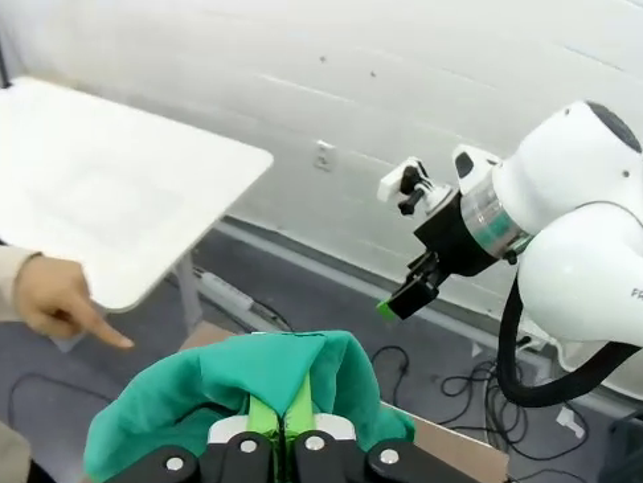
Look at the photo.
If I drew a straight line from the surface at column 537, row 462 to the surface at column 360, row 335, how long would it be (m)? 0.877 m.
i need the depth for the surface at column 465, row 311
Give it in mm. 1926 mm.
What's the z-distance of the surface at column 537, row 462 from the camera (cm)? 154.6 cm.
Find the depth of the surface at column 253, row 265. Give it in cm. 212.8 cm.
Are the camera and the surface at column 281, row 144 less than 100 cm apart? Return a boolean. False
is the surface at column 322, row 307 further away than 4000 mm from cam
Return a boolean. False
